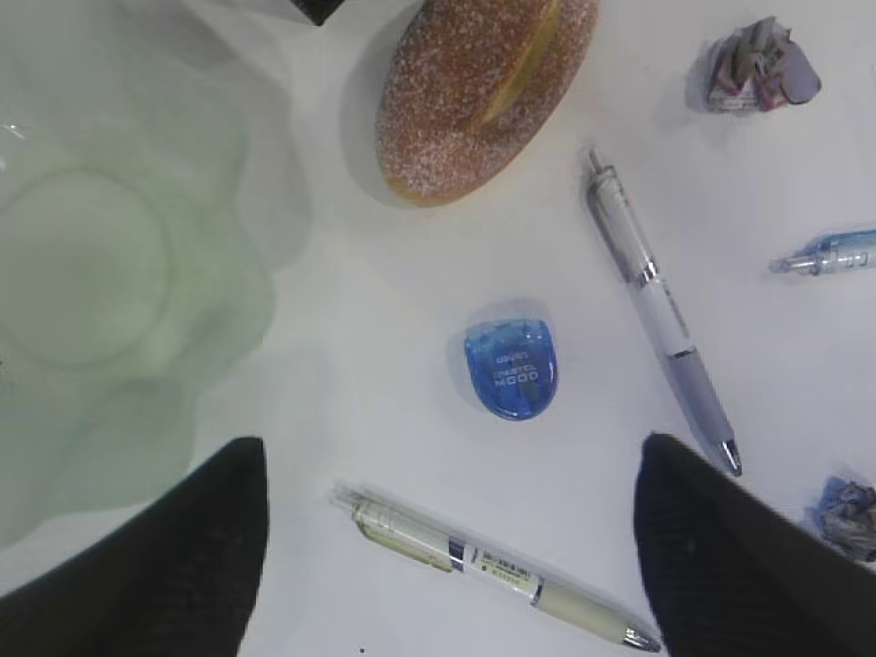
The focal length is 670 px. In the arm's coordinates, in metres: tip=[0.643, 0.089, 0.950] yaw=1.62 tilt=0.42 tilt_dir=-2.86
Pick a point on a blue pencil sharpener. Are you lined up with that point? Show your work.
Blue pencil sharpener: at (511, 368)
Spot straight below the gripper: (485, 400)
Offset right in the picture ≈ 0.010 m
Offset up in the picture ≈ 0.013 m
Picture right, in the arm's axes = (cos(yaw), sin(yaw)) = (cos(1.62), sin(1.62)) = (-0.049, 0.999)
Picture up, in the arm's axes = (-sin(yaw), cos(yaw)) = (-0.999, -0.049)
Move = offset right × picture right + offset up × picture up = 0.010 × (-0.049, 0.999) + 0.013 × (-0.999, -0.049) = (-0.013, 0.009) m
Goal = tip + move = (0.643, 0.089) + (-0.013, 0.009) = (0.630, 0.098) m
Length of the move = √((-0.013)² + 0.009²) = 0.016 m
Lined up (within 0.02 m)? 0.016 < 0.02, so yes
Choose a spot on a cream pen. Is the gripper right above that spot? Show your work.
Cream pen: at (494, 567)
Spot straight below the gripper: (485, 400)
Offset right in the picture ≈ 0.004 m
Offset up in the picture ≈ -0.070 m
Picture right, in the arm's axes = (cos(yaw), sin(yaw)) = (cos(1.62), sin(1.62)) = (-0.049, 0.999)
Picture up, in the arm's axes = (-sin(yaw), cos(yaw)) = (-0.999, -0.049)
Move = offset right × picture right + offset up × picture up = 0.004 × (-0.049, 0.999) + (-0.070) × (-0.999, -0.049) = (0.070, 0.007) m
Goal = tip + move = (0.643, 0.089) + (0.070, 0.007) = (0.713, 0.096) m
Length of the move = √(0.070² + 0.007²) = 0.070 m
Lined up (within 0.02 m)? 0.070 ≥ 0.02, so no
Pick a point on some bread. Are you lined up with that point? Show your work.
Bread: at (483, 96)
Spot straight below the gripper: (485, 400)
Offset right in the picture ≈ 0.000 m
Offset up in the picture ≈ 0.111 m
Picture right, in the arm's axes = (cos(yaw), sin(yaw)) = (cos(1.62), sin(1.62)) = (-0.049, 0.999)
Picture up, in the arm's axes = (-sin(yaw), cos(yaw)) = (-0.999, -0.049)
Move = offset right × picture right + offset up × picture up = 0.000 × (-0.049, 0.999) + 0.111 × (-0.999, -0.049) = (-0.111, -0.005) m
Goal = tip + move = (0.643, 0.089) + (-0.111, -0.005) = (0.532, 0.084) m
Length of the move = √((-0.111)² + (-0.005)²) = 0.111 m
Lined up (within 0.02 m)? 0.111 ≥ 0.02, so no
